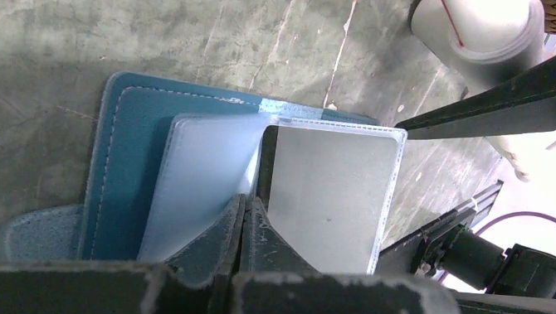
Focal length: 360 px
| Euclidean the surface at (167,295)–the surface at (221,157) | 9.1 cm |
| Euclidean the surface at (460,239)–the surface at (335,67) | 39.7 cm |
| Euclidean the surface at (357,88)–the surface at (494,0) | 7.5 cm |
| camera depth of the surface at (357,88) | 18.5 cm |
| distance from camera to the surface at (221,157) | 12.6 cm |
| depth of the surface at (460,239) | 46.9 cm |
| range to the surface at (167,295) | 3.7 cm |
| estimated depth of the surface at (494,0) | 11.7 cm |
